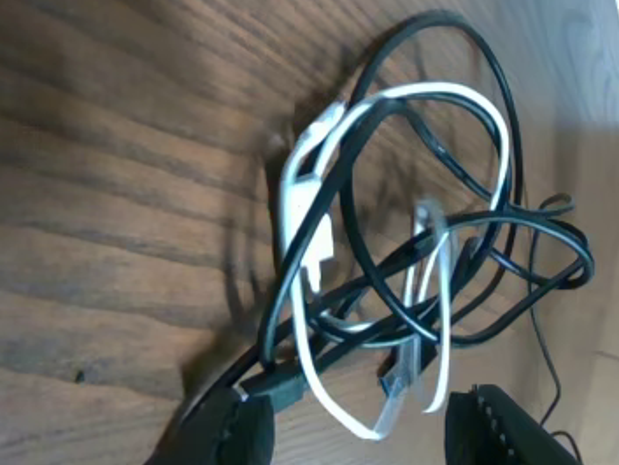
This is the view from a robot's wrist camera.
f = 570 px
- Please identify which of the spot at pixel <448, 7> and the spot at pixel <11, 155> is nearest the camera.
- It's the spot at pixel <11, 155>.
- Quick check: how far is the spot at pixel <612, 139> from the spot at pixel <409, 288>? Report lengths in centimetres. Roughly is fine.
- About 60 centimeters apart.
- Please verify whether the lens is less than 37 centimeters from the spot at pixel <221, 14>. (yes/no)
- yes
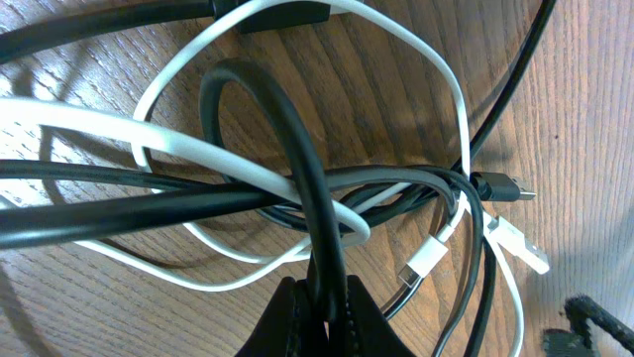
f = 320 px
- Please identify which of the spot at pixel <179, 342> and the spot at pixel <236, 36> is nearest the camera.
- It's the spot at pixel <236, 36>.
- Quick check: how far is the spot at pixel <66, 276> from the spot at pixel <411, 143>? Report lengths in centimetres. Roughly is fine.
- About 14 centimeters apart.
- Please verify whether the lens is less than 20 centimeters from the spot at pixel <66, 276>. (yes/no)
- yes
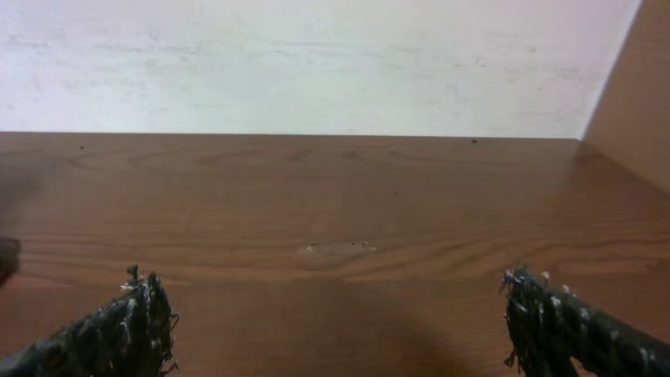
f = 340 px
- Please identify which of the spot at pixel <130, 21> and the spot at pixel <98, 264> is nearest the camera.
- It's the spot at pixel <98, 264>.
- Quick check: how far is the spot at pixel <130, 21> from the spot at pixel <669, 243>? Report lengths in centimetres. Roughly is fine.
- About 76 centimeters apart.
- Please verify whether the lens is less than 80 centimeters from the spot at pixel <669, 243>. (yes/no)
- yes
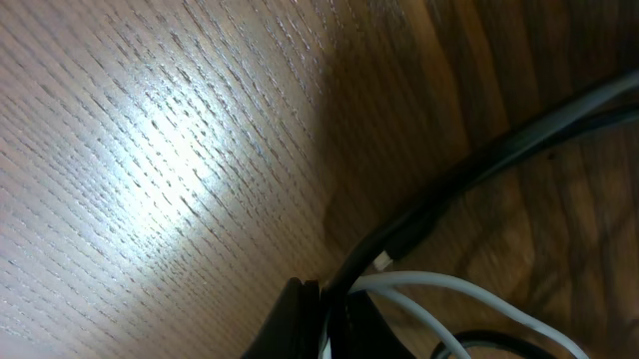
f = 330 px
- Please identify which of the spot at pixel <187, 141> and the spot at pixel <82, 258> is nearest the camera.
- It's the spot at pixel <187, 141>.
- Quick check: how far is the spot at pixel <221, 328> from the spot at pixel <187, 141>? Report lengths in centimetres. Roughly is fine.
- About 9 centimeters apart.
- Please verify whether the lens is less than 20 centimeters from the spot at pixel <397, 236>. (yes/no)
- yes
